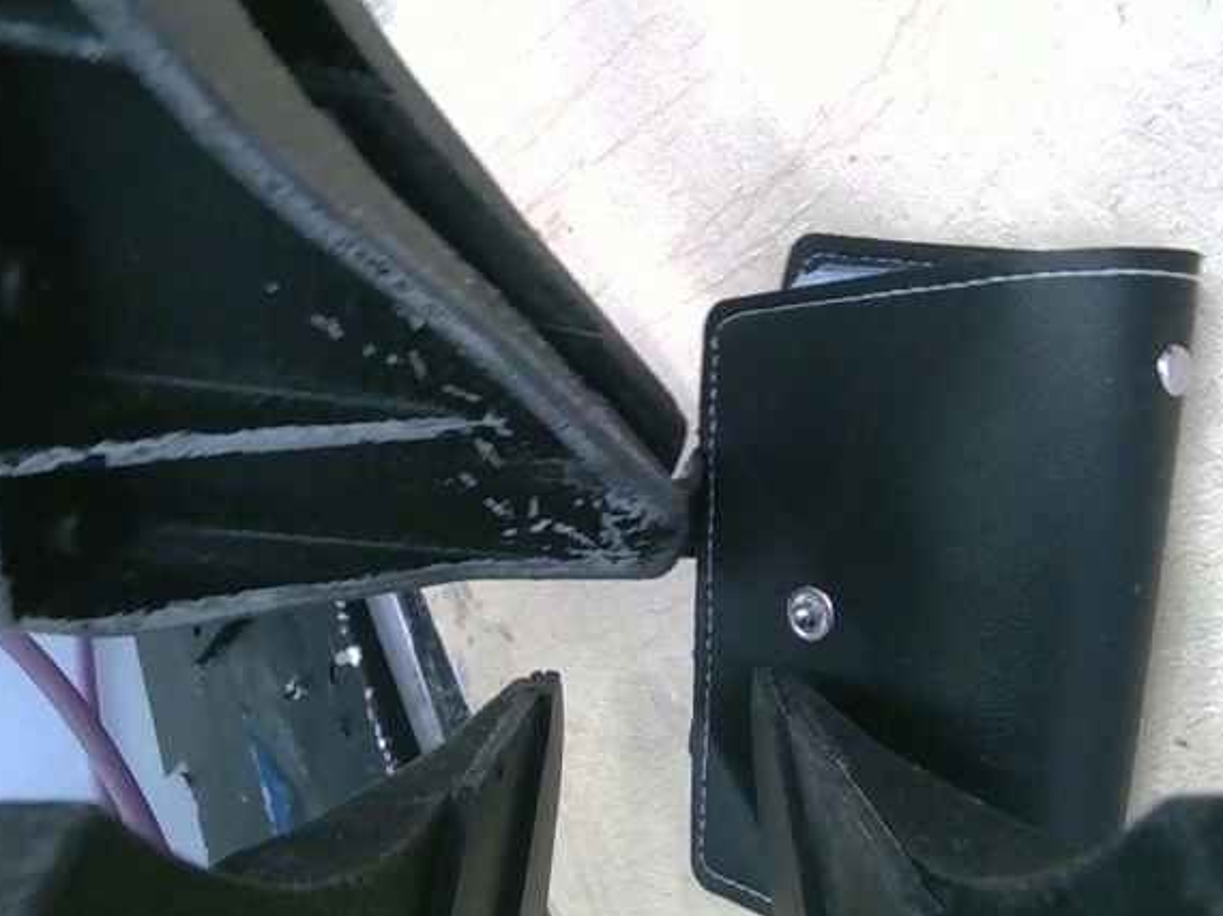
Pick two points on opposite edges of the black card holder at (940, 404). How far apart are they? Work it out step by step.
True span: about 7.3 cm
Opposite edges: (697, 569), (1156, 587)
Apparent span = sqrt((1156 - 697)^2 + (587 - 569)^2) = 459 px
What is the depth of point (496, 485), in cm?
11.7
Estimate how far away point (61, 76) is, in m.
0.08
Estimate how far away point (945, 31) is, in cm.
16.0
